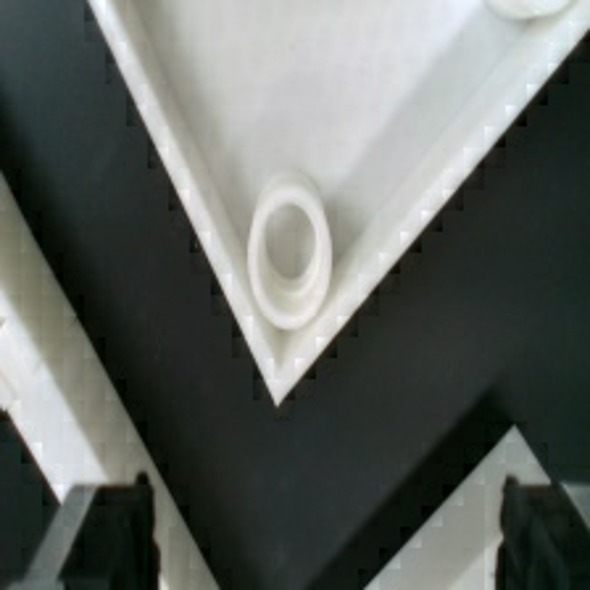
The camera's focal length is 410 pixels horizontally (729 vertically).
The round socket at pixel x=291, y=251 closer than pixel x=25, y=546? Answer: yep
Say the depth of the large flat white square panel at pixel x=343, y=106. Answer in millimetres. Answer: 176 mm
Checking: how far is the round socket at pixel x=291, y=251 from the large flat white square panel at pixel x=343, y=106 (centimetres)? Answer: 4.1 cm
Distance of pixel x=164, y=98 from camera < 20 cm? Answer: yep
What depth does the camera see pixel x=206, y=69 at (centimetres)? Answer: 17.2 cm
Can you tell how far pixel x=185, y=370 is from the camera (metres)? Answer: 0.195 m
